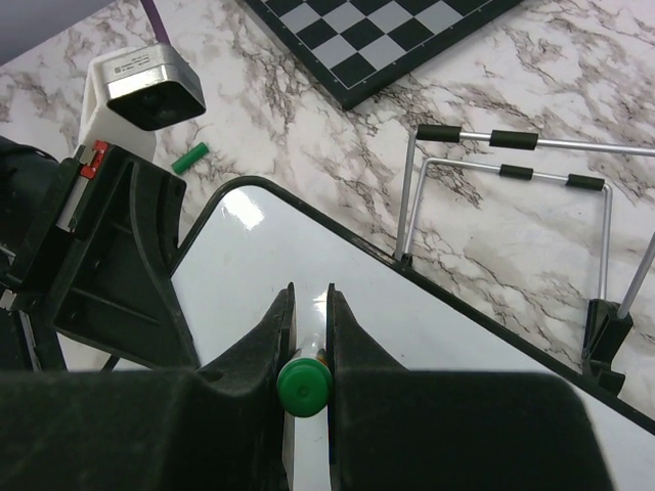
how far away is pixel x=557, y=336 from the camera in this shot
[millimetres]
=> Its depth is about 293 mm.
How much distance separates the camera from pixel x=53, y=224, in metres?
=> Pixel x=53, y=224 sits about 0.199 m away.
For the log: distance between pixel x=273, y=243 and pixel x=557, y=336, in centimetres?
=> Best guess: 22.1 cm.
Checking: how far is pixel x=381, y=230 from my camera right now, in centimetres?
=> Looks like 35.1 cm.
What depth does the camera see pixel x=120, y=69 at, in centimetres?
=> About 20.8 cm.
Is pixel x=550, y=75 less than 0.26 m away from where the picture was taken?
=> No.
